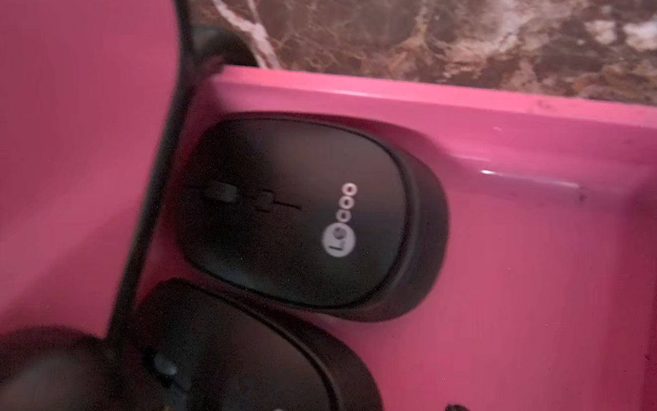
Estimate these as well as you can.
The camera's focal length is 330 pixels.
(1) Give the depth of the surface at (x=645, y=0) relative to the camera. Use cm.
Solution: Around 13.5 centimeters.
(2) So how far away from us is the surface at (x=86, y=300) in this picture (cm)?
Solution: Looks like 7.0 centimeters.
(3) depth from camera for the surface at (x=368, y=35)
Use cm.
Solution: Roughly 15.3 centimeters from the viewpoint.
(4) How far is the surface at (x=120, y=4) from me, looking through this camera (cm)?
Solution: The surface at (x=120, y=4) sits about 6.7 centimeters away.
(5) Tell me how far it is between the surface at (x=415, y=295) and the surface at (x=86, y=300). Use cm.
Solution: Estimated: 8.8 centimeters.
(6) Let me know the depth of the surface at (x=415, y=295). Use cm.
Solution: The camera is 10.4 centimeters from the surface at (x=415, y=295).
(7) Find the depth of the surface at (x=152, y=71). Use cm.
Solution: 7.9 centimeters from the camera.
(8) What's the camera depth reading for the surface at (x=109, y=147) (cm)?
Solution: I'd estimate 7.0 centimeters.
